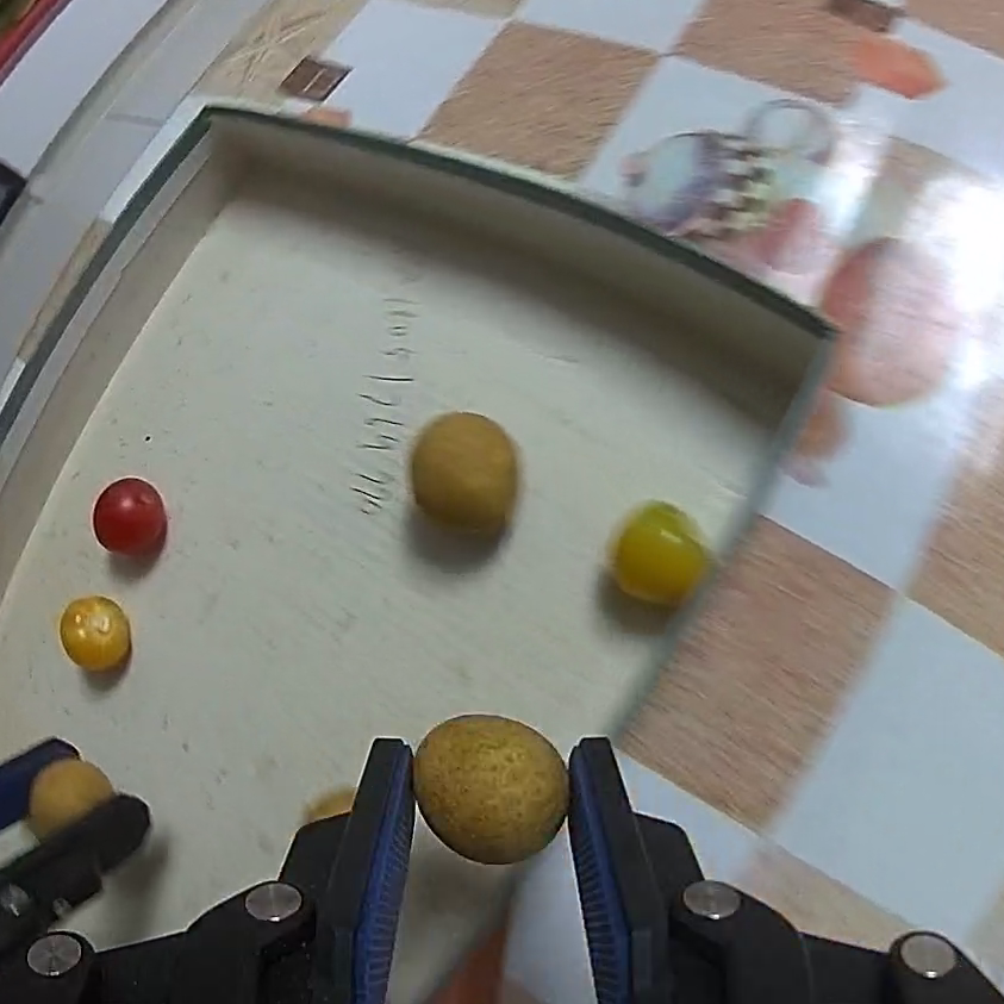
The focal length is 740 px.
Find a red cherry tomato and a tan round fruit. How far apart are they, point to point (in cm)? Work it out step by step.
Red cherry tomato: pixel (131, 516), depth ≈ 19.5 cm
Tan round fruit: pixel (488, 779), depth ≈ 11.1 cm
Offset across the image ≈ 11.4 cm
Depth offset = 19.5 - 11.1 = 8.4 cm
Distance = √(offset across the image² + depth offset²) = √(11.4² + 8.4²) = 14.2 cm
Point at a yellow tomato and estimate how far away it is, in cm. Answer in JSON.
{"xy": [98, 640], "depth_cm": 19.5}
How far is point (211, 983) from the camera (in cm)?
6.4
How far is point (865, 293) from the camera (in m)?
0.166
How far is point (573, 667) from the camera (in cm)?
17.3
